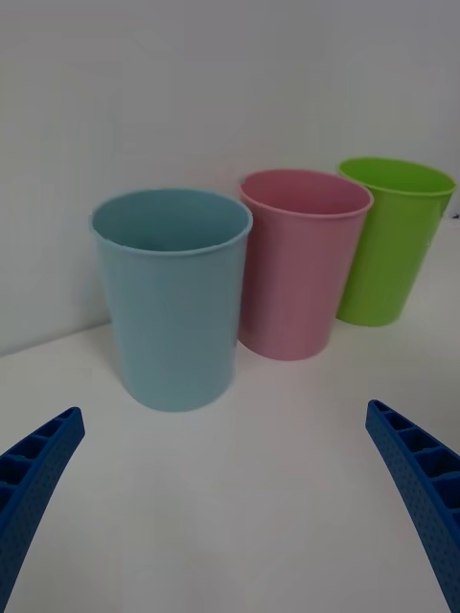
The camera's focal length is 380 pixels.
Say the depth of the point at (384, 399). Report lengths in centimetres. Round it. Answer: 48cm.
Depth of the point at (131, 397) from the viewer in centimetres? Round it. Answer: 47cm.
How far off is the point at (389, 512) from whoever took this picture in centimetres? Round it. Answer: 36cm.
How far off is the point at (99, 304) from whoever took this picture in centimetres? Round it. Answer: 55cm.
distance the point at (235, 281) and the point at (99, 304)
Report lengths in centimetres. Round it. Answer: 26cm.
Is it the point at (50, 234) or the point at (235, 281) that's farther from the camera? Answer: The point at (50, 234).
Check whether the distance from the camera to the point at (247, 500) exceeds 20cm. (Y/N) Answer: Y.
